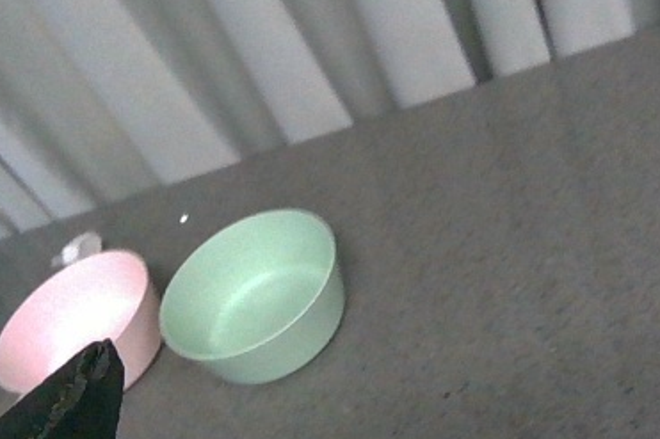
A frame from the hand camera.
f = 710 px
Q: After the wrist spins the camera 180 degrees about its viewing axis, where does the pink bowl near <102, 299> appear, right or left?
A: right
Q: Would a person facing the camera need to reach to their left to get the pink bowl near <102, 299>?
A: no
